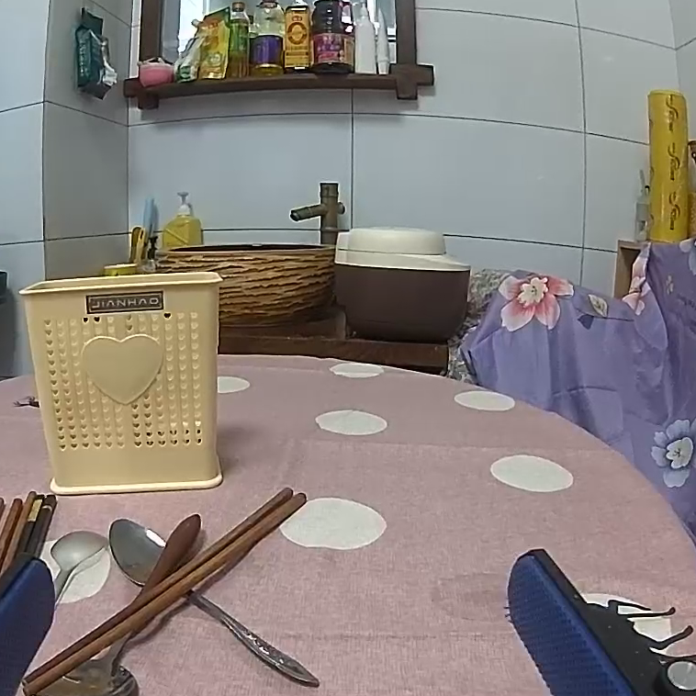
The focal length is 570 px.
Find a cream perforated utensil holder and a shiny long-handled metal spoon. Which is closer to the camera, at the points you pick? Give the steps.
Cream perforated utensil holder: pixel (128, 347), depth ≈ 37.8 cm
Shiny long-handled metal spoon: pixel (138, 546), depth ≈ 31.9 cm
Depths: 31.9 < 37.8
Closer: shiny long-handled metal spoon
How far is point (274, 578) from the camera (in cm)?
31.0
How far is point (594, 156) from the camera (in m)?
1.165
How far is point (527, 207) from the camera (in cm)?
124.1
